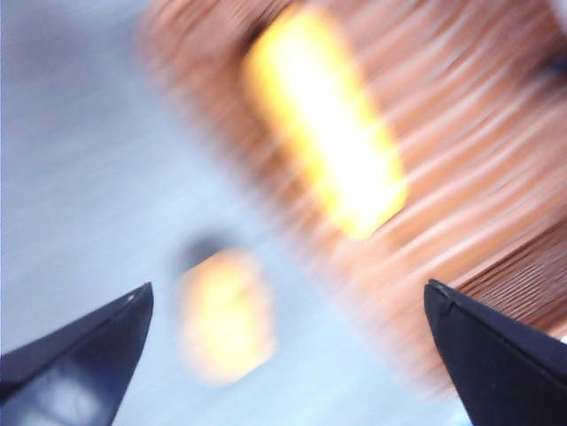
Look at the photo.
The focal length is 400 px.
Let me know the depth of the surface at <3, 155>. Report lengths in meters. ~0.303 meters
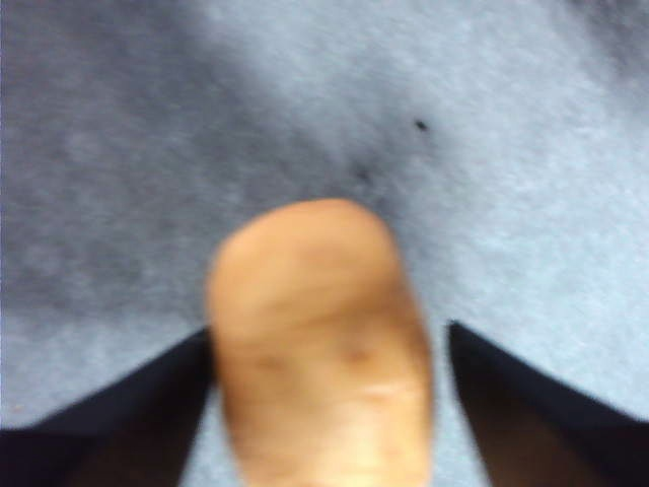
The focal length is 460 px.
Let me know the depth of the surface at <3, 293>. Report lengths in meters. ~0.135 meters
